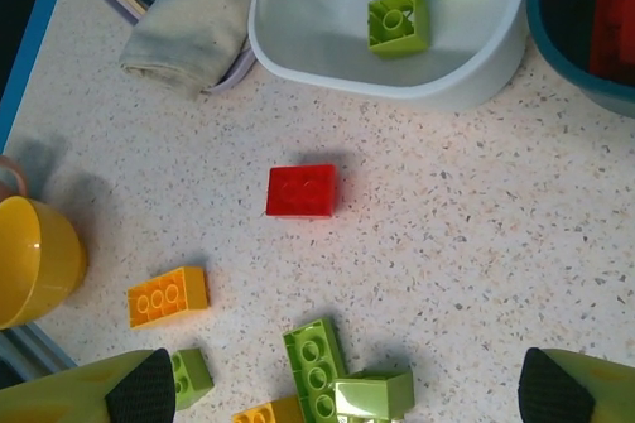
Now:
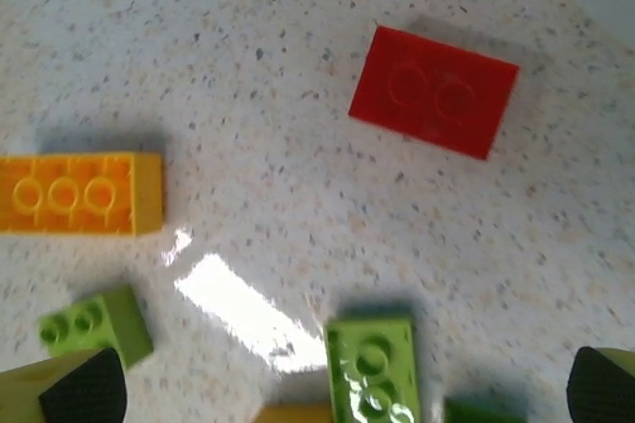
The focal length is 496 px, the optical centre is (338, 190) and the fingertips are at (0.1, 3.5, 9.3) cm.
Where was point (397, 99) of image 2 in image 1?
[286, 199]
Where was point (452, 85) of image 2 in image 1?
[307, 184]
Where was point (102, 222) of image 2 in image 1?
[175, 308]
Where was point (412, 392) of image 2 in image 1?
[337, 365]
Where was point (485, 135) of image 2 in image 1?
[326, 203]
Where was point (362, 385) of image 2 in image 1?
[309, 368]
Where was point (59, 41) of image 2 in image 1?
[156, 226]
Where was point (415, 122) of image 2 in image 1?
[297, 208]
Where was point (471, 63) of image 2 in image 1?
[312, 170]
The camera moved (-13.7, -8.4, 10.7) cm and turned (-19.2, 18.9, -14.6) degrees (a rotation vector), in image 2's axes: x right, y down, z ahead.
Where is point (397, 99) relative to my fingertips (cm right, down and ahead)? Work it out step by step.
Match in image 1: (286, 199)
Lens distortion: small
Without the rotation = (286, 199) rotated by (19.2, -18.9, 14.6) degrees = (122, -20)
Parallax in x = 122 − 397 = -275 px
Pixels from centre = 122 − 338 = -216 px
Depth = (focal length × move right − pixels from centre × move ahead) ÷ parallax = (496 × (-13.7) − (-216) × 10.7) ÷ (-275) = (-6795.2 − (-2311.2)) ÷ (-275) = -4484 ÷ (-275) = 16.3 cm
Right of the camera = (x − centre x) × depth ÷ focal length = (397 − 338) × 16.3 ÷ 496 = 1.9 cm
Down from the camera = (y − centre y) × depth ÷ focal length = (99 − 190) × 16.3 ÷ 496 = -3.0 cm
Offset = (right, down, depth) − fingertips = (1.9, -3.0, 16.3) − (0.1, 3.5, 9.3) = (1.8, -6.5, 7.0) cm
Between the fingers? no
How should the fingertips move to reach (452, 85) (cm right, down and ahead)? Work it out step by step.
Match in image 1: (307, 184)
Lens distortion: small
Without the rotation = (307, 184) rotated by (19.2, -18.9, 14.6) degrees = (151, -29)
Parallax in x = 151 − 452 = -301 px
Pixels from centre = 151 − 338 = -187 px
Depth = (focal length × move right − pixels from centre × move ahead) ÷ parallax = (496 × (-13.7) − (-187) × 10.7) ÷ (-301) = (-6795.2 − (-2000.9)) ÷ (-301) = -4794.3 ÷ (-301) = 15.9 cm
Right of the camera = (x − centre x) × depth ÷ focal length = (452 − 338) × 15.9 ÷ 496 = 3.7 cm
Down from the camera = (y − centre y) × depth ÷ focal length = (85 − 190) × 15.9 ÷ 496 = -3.4 cm
Offset = (right, down, depth) − fingertips = (3.7, -3.4, 15.9) − (0.1, 3.5, 9.3) = (3.6, -6.9, 6.6) cm
Between the fingers? no
